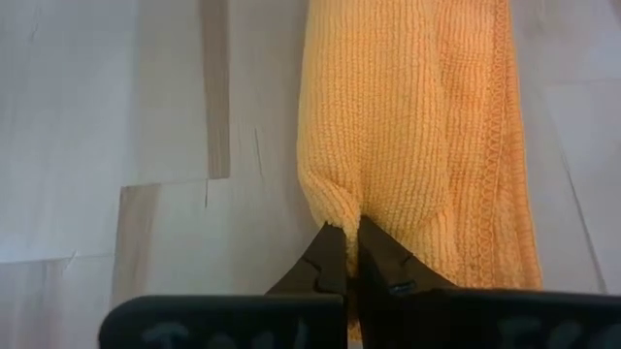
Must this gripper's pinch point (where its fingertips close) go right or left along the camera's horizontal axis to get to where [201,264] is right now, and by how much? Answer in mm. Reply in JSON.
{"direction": "left", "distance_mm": 48}

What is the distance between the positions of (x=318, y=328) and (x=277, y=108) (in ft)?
0.322

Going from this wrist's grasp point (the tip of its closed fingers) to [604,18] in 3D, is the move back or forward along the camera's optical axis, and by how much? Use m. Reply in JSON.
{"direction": "forward", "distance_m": 0.021}

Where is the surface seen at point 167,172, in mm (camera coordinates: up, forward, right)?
(2, 117, -54)

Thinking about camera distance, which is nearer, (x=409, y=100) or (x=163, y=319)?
(x=163, y=319)

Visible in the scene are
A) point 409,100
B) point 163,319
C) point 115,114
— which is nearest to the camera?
point 163,319

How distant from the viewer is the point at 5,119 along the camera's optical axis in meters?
0.123

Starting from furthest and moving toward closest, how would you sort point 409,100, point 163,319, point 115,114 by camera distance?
point 115,114 > point 409,100 > point 163,319

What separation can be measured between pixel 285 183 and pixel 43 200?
0.090m

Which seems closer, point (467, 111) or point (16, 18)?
point (467, 111)

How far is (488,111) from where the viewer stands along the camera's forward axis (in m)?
0.112

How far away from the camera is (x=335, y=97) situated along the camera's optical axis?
0.342 feet

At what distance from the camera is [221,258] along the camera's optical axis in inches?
4.27

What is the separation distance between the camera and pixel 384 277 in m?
0.065

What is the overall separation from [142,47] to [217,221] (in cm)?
8.2

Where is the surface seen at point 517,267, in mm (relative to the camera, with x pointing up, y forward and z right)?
(-30, 102, 68)

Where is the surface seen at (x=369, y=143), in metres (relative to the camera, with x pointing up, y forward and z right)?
(0.010, 0.103, 0.019)

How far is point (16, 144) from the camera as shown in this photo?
0.121 meters

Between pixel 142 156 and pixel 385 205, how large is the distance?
0.299ft

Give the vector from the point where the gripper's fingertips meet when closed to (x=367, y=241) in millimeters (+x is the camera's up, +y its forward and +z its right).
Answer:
(1, -25, 4)

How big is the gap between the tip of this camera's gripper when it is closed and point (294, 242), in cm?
1.7

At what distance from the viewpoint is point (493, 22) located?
11.9 cm

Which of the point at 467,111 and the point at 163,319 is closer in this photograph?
the point at 163,319

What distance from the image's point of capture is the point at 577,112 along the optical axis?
0.120 meters

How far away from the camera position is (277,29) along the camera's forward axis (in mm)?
132

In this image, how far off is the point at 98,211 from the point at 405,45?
4.85 inches

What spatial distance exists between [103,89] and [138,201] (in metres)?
0.050
